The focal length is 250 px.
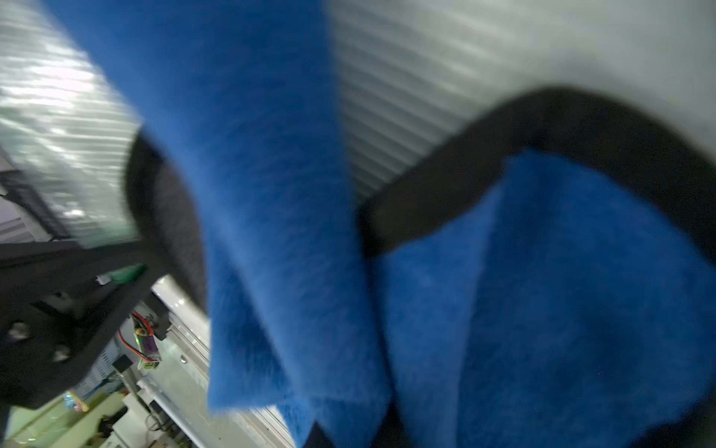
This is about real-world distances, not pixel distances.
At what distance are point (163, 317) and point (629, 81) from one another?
33.9cm

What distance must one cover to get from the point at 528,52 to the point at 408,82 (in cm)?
2.2

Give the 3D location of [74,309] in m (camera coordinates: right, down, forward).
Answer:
(-0.149, 0.043, 0.134)

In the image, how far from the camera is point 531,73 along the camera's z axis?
0.154ft

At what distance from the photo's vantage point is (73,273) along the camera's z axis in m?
0.121

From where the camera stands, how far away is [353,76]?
0.061 meters

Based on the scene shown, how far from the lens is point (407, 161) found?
66mm

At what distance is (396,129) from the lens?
6.3cm

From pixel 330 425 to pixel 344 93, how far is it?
0.084 metres

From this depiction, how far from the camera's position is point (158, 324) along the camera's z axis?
10.26 inches

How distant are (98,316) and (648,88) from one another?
0.219 metres

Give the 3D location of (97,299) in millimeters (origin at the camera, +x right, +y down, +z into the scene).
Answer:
(-141, 40, 137)

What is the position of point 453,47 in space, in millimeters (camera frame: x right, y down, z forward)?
(20, -32, 49)

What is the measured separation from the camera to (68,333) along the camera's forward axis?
0.129 meters

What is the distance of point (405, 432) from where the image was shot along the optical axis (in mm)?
72

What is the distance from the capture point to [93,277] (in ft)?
0.420
